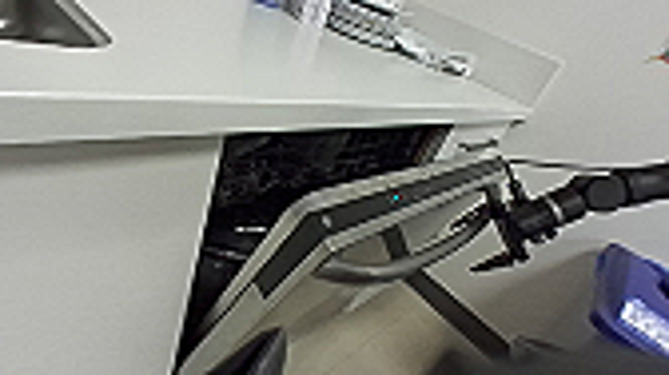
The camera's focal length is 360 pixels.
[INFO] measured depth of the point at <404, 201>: 47.7 cm
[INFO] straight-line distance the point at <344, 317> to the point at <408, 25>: 113.4 cm
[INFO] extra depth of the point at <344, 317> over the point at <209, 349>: 74.3 cm
